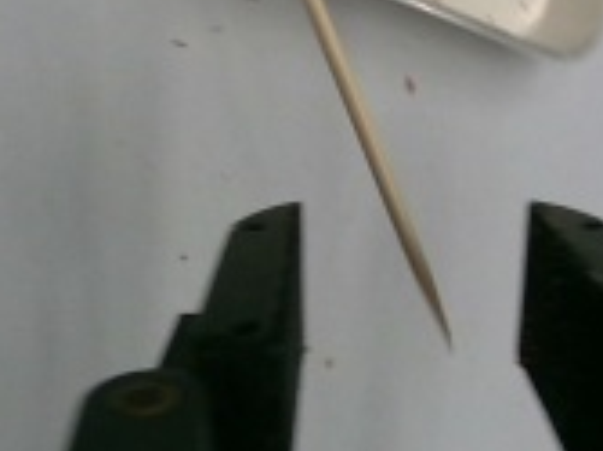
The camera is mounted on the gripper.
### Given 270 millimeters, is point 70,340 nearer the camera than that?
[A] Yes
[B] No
A

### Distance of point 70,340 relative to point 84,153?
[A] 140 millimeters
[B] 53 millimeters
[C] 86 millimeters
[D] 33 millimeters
D

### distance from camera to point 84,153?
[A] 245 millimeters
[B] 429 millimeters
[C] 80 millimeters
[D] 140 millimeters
D

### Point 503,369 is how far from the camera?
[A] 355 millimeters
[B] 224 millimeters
B

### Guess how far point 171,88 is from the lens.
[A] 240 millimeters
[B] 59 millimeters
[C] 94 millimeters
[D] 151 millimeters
D

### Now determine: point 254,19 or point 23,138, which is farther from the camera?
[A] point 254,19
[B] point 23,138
A

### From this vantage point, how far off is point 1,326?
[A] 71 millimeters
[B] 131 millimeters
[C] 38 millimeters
B

